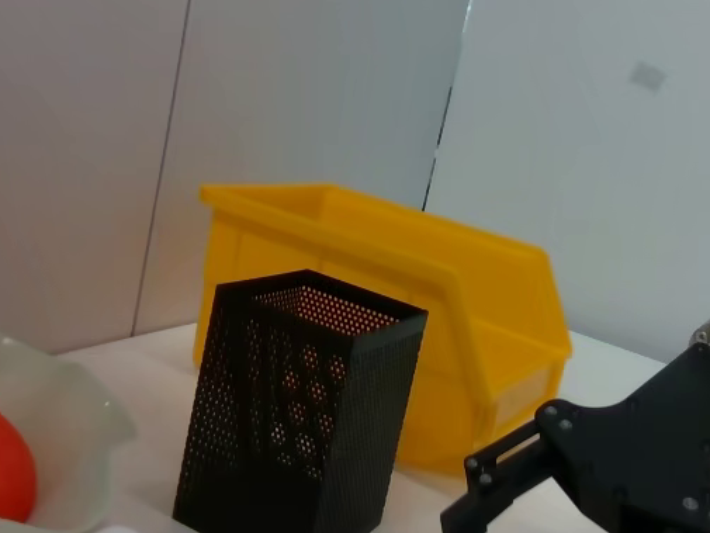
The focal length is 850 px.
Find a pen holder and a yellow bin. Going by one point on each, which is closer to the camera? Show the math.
Pen holder: pixel (295, 409), depth ≈ 35.3 cm
Yellow bin: pixel (402, 283), depth ≈ 46.7 cm
Depths: 35.3 < 46.7
Closer to the camera: pen holder
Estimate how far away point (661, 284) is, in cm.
83.2
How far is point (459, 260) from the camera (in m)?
0.586
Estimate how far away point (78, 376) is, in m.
0.369
